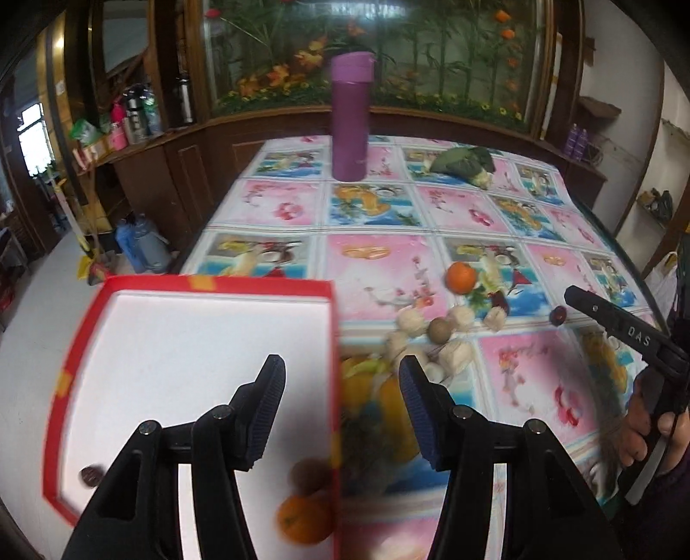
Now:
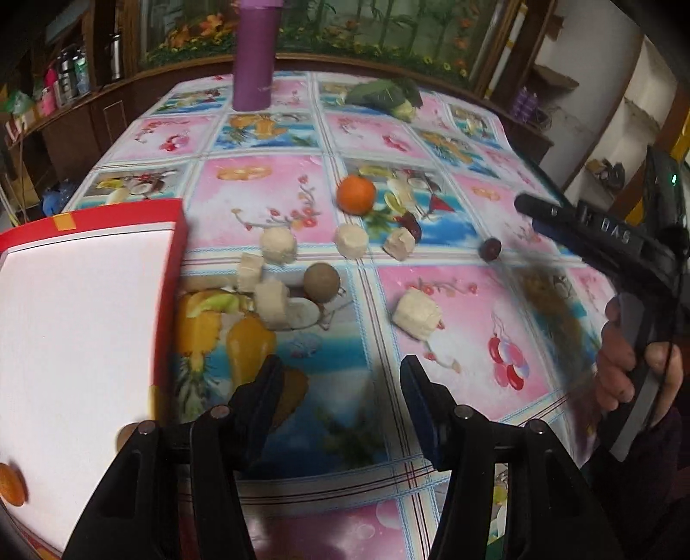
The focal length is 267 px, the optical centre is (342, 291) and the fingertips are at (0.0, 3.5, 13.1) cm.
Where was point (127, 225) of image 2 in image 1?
[275, 296]
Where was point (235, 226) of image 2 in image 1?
[370, 302]
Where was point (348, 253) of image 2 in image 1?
[459, 328]
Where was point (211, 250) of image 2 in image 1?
[354, 323]
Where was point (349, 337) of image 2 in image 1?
[463, 392]
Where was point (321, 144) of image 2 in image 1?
[422, 222]
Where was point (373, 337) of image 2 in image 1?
[478, 390]
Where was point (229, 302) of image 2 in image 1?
[377, 366]
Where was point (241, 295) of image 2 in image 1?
[386, 361]
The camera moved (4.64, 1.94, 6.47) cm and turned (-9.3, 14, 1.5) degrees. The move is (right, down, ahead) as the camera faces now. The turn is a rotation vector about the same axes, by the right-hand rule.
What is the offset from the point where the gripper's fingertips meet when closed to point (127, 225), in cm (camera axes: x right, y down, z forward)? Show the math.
Match in image 1: (275, 296)
Lens distortion: too large to triangulate
Depth ~ 15.1 cm
Right of the camera ~ -16.6 cm
Down from the camera ~ -5.1 cm
Offset = (right, down, depth) - fingertips = (-16.6, -5.1, 15.1) - (0.0, 3.5, 13.1) = (-16.6, -8.6, 2.0) cm
Between the fingers? no
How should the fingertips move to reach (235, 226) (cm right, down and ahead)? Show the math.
Match in image 1: (370, 302)
Lens distortion: too large to triangulate
Depth ~ 18.8 cm
Right of the camera ~ -8.1 cm
Down from the camera ~ -5.0 cm
Offset = (right, down, depth) - fingertips = (-8.1, -5.0, 18.8) - (0.0, 3.5, 13.1) = (-8.1, -8.5, 5.7) cm
Between the fingers? no
